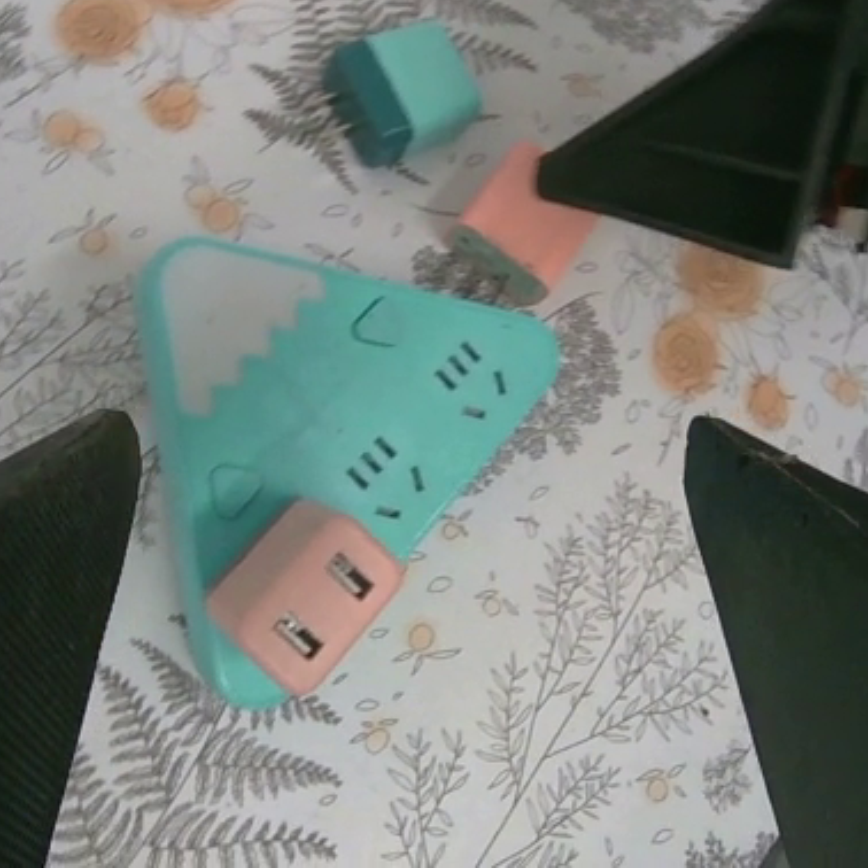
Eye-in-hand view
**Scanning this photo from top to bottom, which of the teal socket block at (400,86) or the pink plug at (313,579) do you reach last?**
the pink plug

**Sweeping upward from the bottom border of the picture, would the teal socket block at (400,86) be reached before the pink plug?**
no

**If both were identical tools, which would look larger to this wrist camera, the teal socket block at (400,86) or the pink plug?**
the pink plug

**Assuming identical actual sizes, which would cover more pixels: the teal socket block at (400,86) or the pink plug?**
the pink plug

